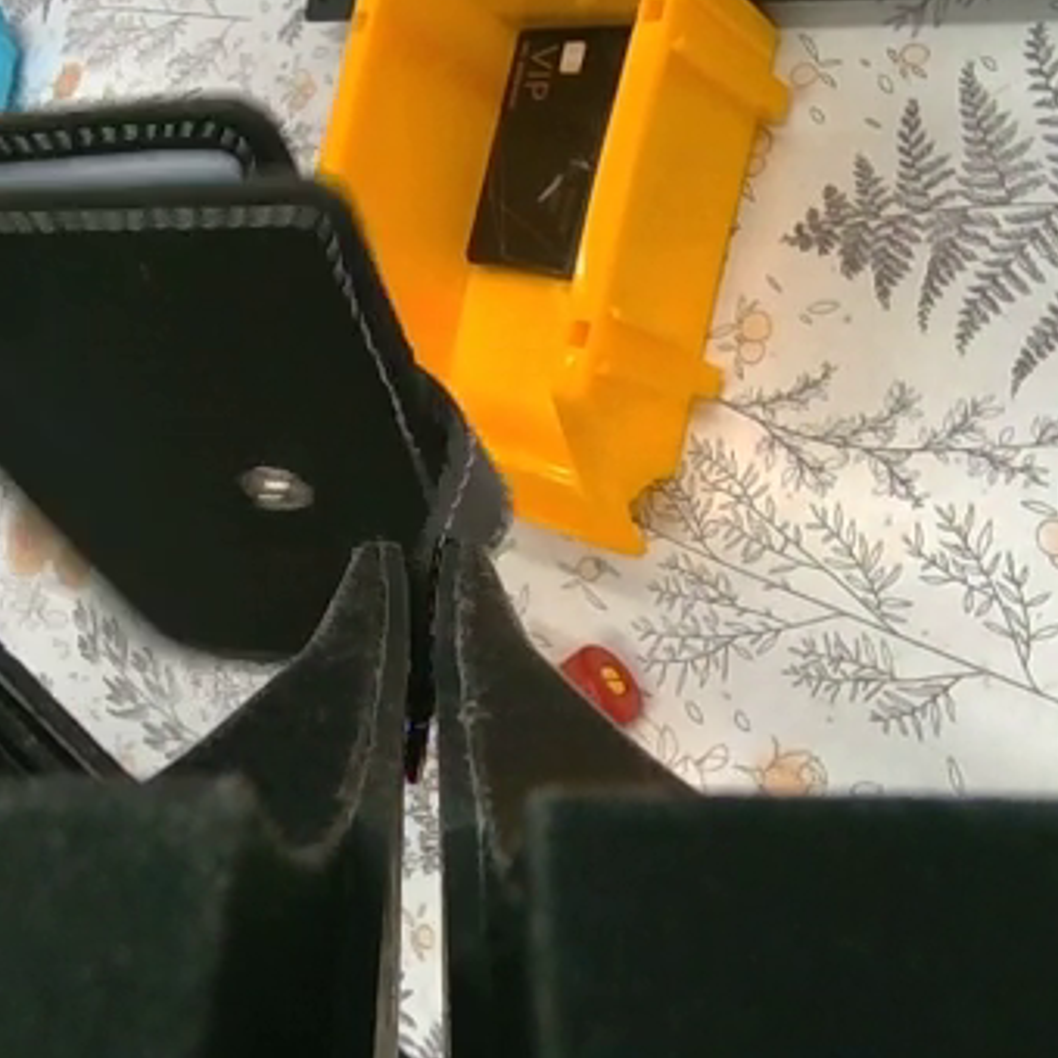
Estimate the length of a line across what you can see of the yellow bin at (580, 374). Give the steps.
Real size ≈ 12.8 cm
Opposite edges: (329, 141), (725, 236)
Size in pixels = √((725 - 329)² + (236 - 141)²) = 407 px
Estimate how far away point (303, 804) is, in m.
0.073
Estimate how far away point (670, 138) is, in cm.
33.6
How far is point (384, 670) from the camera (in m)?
0.102
